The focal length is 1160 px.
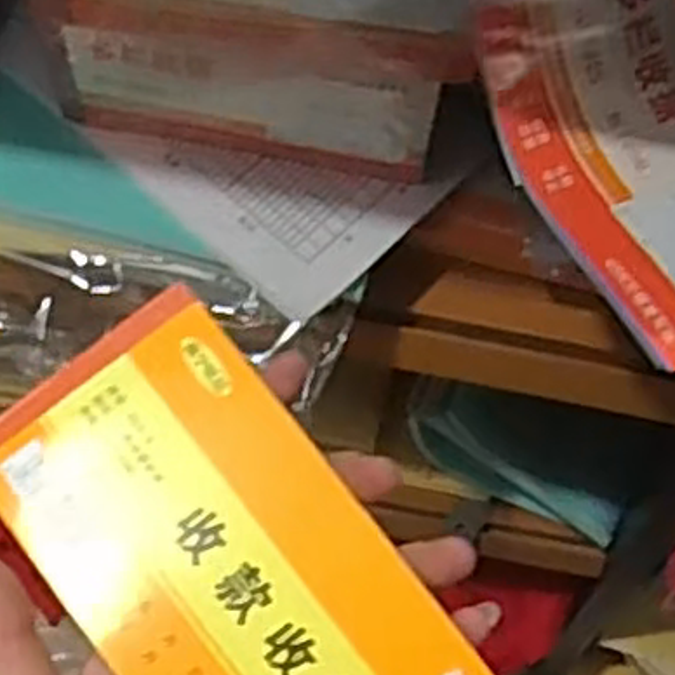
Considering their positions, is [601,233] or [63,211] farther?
[63,211]

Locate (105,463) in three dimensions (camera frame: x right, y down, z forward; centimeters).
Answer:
(-6.1, 3.3, 30.6)

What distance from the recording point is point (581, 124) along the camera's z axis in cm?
43.2

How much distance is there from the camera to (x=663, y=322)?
0.382 metres

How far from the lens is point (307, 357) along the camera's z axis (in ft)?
1.811

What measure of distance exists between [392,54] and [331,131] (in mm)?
58

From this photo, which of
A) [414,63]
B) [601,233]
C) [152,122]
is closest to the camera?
[601,233]

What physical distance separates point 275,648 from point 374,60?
28.7 centimetres

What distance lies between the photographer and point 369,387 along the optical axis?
85.1cm

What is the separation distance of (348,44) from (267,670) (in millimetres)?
292

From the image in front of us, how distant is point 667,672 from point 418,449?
1.454 ft

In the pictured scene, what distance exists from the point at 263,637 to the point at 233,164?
1.052 ft

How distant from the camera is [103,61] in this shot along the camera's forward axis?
525 millimetres

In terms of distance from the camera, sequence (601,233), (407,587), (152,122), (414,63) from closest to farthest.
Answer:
(407,587), (601,233), (414,63), (152,122)

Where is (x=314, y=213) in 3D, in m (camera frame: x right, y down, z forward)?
(-0.011, -0.059, 0.560)

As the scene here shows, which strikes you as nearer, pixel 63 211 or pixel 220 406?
pixel 220 406

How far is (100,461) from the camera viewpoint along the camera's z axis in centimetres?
30.6

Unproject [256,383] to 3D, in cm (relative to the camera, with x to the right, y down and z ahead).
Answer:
(-2.2, 1.2, 31.2)

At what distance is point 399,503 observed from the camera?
0.889m

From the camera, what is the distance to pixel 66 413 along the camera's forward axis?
311 mm

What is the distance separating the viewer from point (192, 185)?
1.852 feet

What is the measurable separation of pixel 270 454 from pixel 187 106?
0.274 m

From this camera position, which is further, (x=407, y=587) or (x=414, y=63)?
(x=414, y=63)
